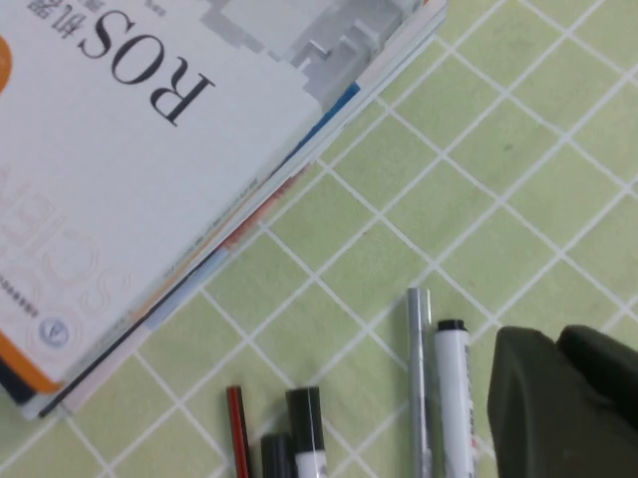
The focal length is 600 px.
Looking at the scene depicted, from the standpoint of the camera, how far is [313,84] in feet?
0.908

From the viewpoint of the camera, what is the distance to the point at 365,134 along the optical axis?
332mm

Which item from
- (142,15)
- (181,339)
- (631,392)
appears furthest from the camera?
(181,339)

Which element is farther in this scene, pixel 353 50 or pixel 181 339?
pixel 181 339

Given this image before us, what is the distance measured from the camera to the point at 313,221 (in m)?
0.324

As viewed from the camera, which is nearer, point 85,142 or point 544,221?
point 85,142

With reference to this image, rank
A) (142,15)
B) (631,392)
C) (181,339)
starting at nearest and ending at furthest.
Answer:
1. (631,392)
2. (142,15)
3. (181,339)

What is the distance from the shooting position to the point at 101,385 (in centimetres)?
31.7

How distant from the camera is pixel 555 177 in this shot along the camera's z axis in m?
0.312

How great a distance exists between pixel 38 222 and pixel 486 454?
0.768 feet

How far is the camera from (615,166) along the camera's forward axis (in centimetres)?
30.9

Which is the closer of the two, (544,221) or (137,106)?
(137,106)

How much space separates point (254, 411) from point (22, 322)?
0.381 feet

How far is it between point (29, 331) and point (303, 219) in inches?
5.61

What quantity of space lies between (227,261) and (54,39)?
5.48 inches

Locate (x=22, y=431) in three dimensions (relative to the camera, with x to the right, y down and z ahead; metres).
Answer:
(-0.151, 0.096, 0.317)

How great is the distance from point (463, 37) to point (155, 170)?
0.186 metres

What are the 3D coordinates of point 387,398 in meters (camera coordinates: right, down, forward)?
(0.037, 0.075, 0.297)

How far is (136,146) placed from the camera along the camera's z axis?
280 mm

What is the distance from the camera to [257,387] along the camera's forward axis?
307mm

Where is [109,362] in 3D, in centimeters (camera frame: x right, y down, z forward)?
(-10.5, 6.0, 31.5)

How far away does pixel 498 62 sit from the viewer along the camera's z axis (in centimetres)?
33.1

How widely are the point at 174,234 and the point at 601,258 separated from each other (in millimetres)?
206
